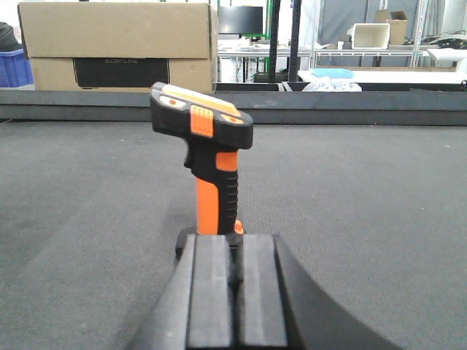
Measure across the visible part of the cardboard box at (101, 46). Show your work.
True span: about 50.1 cm
Opposite edges: (25, 45), (216, 48)
Span in pixels = sqrt((216 - 25)^2 + (48 - 45)^2) = 191 px
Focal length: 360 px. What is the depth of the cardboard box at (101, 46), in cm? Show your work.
Distance from the camera = focal length * true span / span in pixels = 360 * 50.1 / 191 = 94.4 cm
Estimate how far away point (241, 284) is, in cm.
9.1
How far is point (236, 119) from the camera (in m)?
0.341
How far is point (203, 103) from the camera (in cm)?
34.0
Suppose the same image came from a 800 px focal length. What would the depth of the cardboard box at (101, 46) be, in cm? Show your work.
Distance from the camera = focal length * true span / span in pixels = 800 * 50.1 / 191 = 209.8 cm
